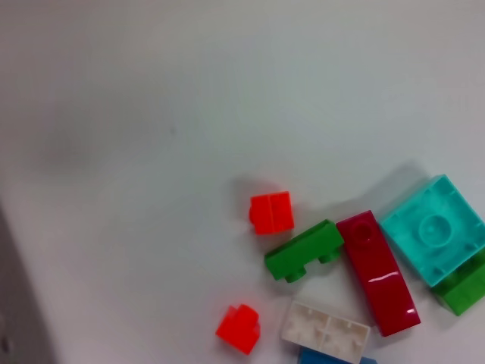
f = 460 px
- If the green block at <320, 242> slid into the teal block at <435, 227>, which way would the teal block at <435, 227> get knocked from the camera's view, right or left?
(a) right (b) left
- a
- Which way should the wrist shift in the image, right or left, to go from hovering above the teal block at <435, 227> to hovering above the green block at <320, 242>?
(a) left (b) right
- a
- If you stood in front of the camera facing into its lens, which hand would be on the side of the dark red bar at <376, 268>: left or right?
(a) left (b) right
- a
